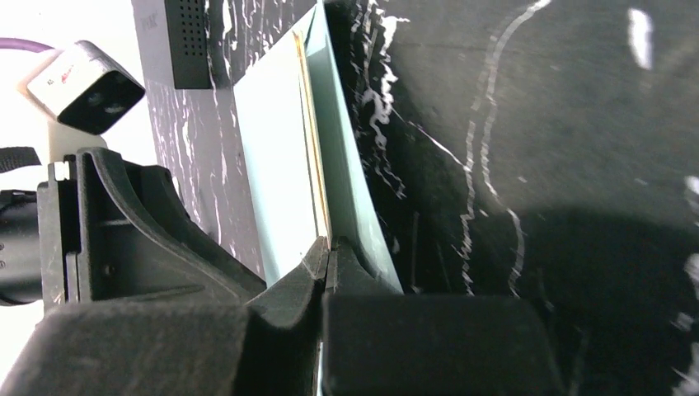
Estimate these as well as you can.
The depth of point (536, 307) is 0.087 metres.
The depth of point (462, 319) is 0.032 metres.
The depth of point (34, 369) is 0.030 metres.
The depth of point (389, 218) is 0.127 metres.
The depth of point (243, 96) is 0.206 metres.
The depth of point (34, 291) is 0.185 metres.
